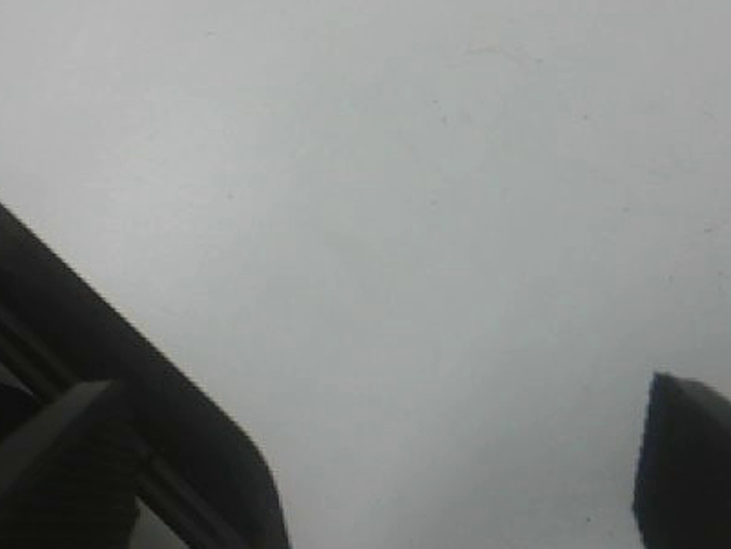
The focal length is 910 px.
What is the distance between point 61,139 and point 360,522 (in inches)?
6.84

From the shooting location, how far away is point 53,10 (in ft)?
1.10

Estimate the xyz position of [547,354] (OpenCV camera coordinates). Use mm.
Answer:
(65, 28, 324)

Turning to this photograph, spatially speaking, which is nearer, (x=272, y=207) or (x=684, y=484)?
(x=684, y=484)

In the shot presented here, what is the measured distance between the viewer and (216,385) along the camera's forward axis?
1.077ft

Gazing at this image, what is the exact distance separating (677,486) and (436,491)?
22.0 cm

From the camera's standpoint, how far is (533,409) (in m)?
0.32

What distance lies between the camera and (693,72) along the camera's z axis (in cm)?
32.8

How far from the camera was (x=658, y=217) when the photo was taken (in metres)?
0.33

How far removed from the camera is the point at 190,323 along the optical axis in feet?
1.08

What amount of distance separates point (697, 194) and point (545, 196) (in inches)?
2.14

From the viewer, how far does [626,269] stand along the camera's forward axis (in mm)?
325

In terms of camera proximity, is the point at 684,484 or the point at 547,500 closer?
the point at 684,484

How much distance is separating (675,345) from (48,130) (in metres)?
0.24

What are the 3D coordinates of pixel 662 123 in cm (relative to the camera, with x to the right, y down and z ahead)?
(10.8, -5.5, 32.7)

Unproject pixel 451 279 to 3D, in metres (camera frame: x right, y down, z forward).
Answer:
(0.031, 0.002, 0.326)

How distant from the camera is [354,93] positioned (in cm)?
33.0

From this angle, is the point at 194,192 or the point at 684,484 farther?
the point at 194,192

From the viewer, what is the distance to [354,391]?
32.6 cm

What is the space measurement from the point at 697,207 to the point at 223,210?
6.73 inches
